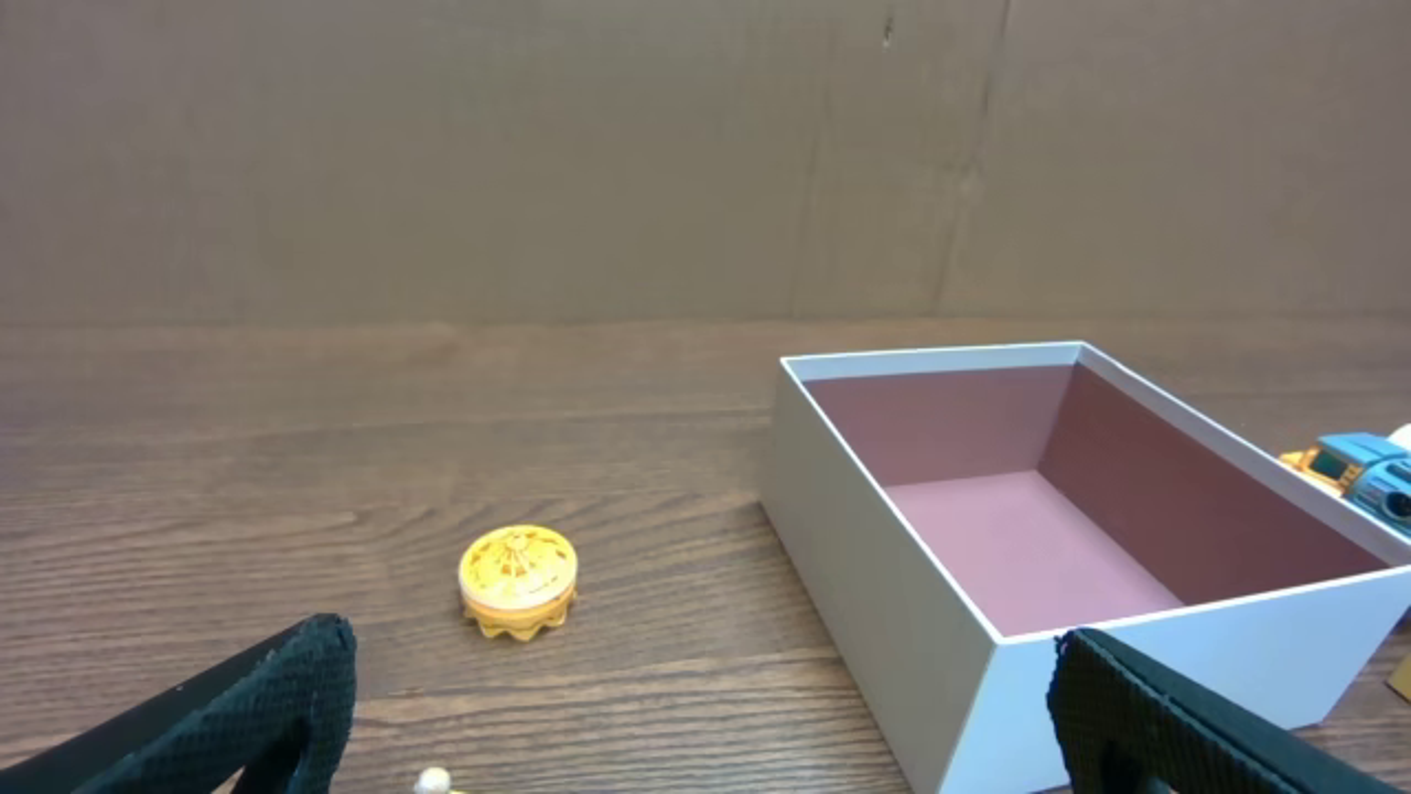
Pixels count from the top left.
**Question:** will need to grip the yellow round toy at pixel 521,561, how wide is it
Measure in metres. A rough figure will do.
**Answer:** 0.05 m

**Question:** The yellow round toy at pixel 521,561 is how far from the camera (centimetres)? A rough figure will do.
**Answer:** 32 cm

